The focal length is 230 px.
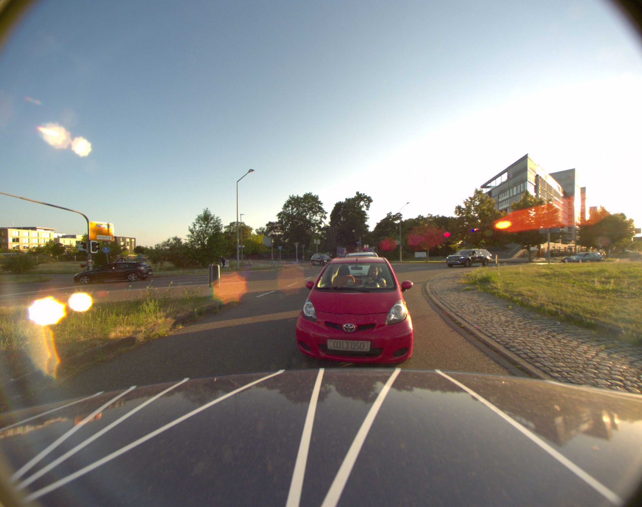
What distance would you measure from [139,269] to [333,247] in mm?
39033

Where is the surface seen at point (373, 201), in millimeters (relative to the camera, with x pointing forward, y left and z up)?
(50268, -11472, 12070)

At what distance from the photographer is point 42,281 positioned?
17562 mm

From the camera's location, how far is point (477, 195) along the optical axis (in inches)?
1618

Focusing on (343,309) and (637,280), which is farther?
(637,280)

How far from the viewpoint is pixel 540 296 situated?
650 cm

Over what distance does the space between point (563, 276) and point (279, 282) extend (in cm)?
1408

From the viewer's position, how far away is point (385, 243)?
55.7m

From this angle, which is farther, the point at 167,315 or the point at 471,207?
the point at 471,207

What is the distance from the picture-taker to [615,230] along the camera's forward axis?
47330 mm

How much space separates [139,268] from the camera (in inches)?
630

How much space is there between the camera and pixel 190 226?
28763 millimetres

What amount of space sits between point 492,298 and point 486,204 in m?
41.3

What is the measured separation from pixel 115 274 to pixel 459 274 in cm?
2332

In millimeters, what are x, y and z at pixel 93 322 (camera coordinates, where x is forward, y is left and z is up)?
(5122, 5211, -1499)

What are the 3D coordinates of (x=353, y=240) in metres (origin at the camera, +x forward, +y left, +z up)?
(51.23, -7.18, 3.42)

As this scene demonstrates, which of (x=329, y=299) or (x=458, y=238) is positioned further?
(x=458, y=238)

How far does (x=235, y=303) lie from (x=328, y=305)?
5.45 meters

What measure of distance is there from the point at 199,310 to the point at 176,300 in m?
1.11

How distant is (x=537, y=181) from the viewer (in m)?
69.2

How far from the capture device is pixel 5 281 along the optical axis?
16867 mm

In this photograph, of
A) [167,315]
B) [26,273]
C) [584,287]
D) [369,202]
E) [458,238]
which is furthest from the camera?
[369,202]

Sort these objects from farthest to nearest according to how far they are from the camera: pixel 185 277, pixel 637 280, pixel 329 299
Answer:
pixel 185 277, pixel 637 280, pixel 329 299
